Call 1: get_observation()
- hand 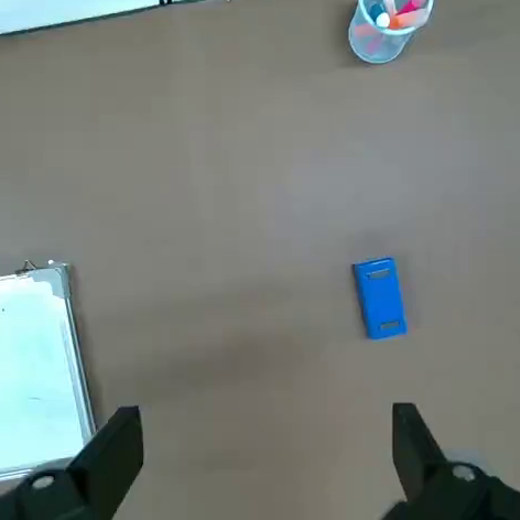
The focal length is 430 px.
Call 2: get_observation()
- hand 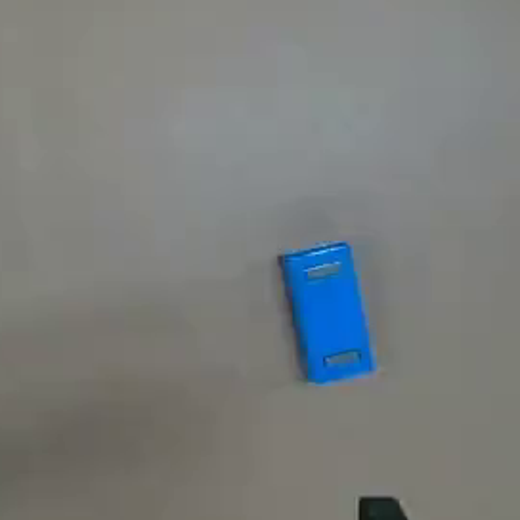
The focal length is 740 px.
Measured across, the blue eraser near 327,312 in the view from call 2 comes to 58 millimeters.
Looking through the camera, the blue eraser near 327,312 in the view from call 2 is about 598 millimeters away.
